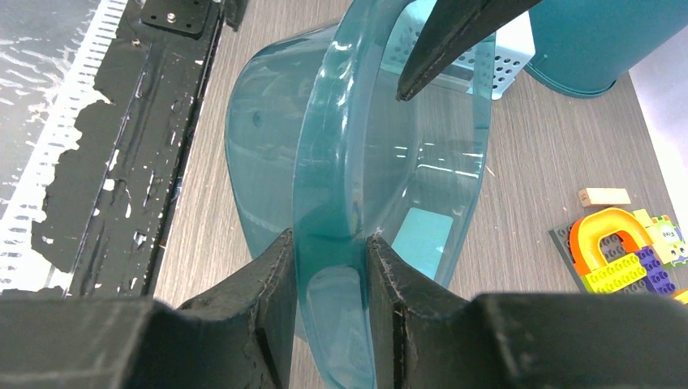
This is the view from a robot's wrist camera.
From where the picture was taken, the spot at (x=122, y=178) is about 347 mm away.
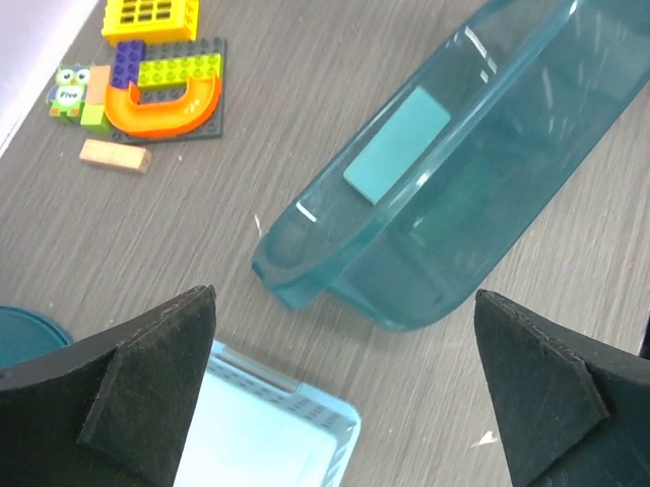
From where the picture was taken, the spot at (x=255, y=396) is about 336 mm away.
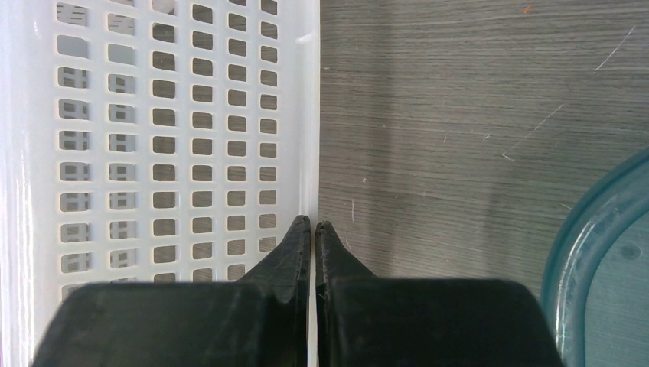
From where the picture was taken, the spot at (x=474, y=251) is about 221 mm away.
